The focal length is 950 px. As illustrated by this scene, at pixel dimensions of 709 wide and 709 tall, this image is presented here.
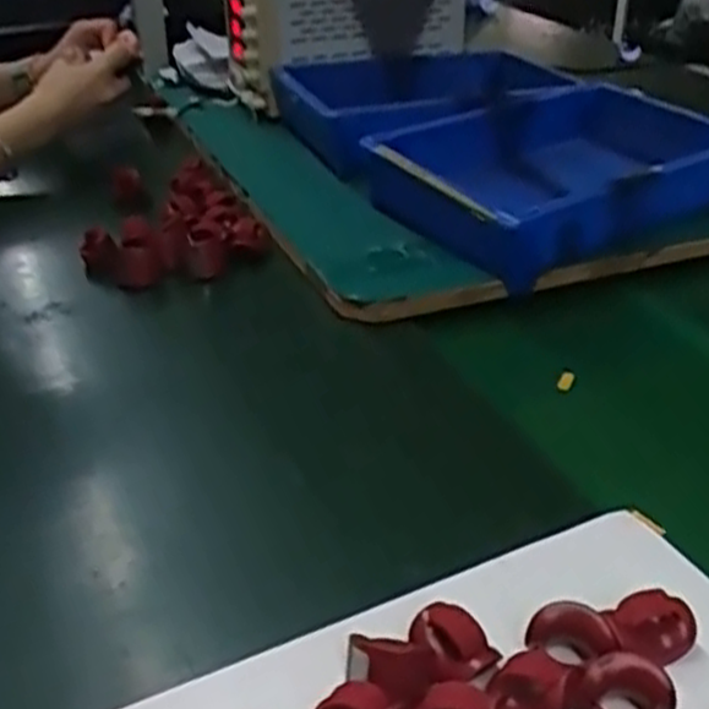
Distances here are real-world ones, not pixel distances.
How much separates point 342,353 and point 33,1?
41.50 inches

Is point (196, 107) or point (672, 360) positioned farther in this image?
point (196, 107)

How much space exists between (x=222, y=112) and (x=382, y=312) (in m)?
0.51

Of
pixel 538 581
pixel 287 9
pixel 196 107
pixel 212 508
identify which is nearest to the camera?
pixel 538 581

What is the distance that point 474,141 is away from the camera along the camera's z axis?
34.68 inches

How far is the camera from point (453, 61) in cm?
111.0

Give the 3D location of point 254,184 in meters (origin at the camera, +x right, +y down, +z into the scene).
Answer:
(-0.117, -0.198, 1.112)

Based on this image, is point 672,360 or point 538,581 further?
point 672,360

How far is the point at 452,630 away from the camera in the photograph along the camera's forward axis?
421 millimetres

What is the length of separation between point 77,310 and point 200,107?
417 millimetres

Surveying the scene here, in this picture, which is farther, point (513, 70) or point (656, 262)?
point (513, 70)

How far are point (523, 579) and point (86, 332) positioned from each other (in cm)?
43.9

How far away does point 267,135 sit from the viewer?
1099 millimetres

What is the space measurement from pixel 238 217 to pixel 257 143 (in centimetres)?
29.0

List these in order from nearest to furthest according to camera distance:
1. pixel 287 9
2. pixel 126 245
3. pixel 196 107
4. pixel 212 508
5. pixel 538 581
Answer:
pixel 538 581
pixel 126 245
pixel 212 508
pixel 287 9
pixel 196 107

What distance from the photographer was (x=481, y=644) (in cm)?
41.8

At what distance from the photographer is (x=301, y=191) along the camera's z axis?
1.11 meters

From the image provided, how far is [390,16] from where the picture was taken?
1.07 m

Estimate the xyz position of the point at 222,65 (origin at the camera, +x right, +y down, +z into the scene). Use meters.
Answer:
(-0.156, -0.342, 1.134)

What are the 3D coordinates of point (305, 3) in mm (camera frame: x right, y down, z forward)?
(-51, -368, 1001)

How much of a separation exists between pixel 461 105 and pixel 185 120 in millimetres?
338

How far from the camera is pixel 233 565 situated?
0.88 m

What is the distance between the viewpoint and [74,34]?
102.2 centimetres
